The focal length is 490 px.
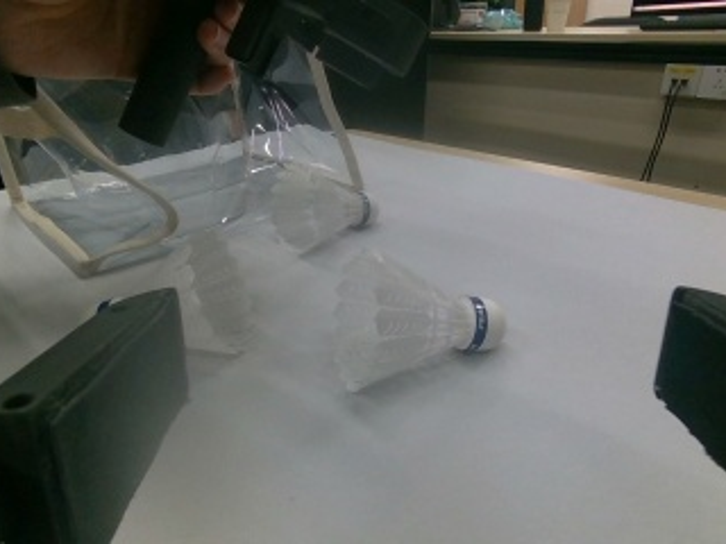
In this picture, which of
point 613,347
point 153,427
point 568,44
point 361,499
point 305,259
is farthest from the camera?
point 568,44

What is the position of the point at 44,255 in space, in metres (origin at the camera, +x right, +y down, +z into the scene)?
(-0.233, -0.013, 0.365)

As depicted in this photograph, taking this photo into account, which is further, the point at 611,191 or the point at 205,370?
the point at 611,191

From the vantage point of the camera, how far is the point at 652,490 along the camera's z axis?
0.167 meters

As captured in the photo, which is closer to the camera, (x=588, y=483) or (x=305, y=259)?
(x=588, y=483)

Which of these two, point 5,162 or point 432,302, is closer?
point 432,302

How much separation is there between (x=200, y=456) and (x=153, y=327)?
13.0 centimetres

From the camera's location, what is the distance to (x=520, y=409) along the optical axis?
0.205 meters

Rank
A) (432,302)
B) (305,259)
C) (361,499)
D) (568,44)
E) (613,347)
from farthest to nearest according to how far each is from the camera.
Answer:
(568,44) > (305,259) > (613,347) > (432,302) > (361,499)

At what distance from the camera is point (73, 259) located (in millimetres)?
338

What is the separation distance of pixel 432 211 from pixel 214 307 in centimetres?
20.8

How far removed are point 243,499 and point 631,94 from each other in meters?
1.645

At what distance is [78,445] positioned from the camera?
6.1cm

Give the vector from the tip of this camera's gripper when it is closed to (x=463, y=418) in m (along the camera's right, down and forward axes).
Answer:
(0.030, 0.054, 0.090)

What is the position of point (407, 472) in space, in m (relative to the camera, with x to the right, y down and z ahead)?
(0.016, 0.073, 0.180)

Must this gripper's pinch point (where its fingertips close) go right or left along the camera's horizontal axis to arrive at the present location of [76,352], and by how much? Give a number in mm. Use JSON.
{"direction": "left", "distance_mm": 52}

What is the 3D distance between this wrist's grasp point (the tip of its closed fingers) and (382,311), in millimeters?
82

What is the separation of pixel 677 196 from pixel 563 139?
1.278 m

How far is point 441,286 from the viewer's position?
300 millimetres

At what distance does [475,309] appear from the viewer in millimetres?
228

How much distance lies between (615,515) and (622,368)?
0.271ft

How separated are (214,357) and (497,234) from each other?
22.1 centimetres

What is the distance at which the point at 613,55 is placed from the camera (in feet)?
4.721

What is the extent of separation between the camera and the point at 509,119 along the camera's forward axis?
5.703 ft

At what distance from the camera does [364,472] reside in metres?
0.181

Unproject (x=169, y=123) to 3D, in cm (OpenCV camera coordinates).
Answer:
(-9.6, -7.4, 24.7)

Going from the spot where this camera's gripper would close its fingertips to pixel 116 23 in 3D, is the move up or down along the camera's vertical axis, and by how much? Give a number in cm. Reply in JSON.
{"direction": "up", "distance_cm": 11.9}
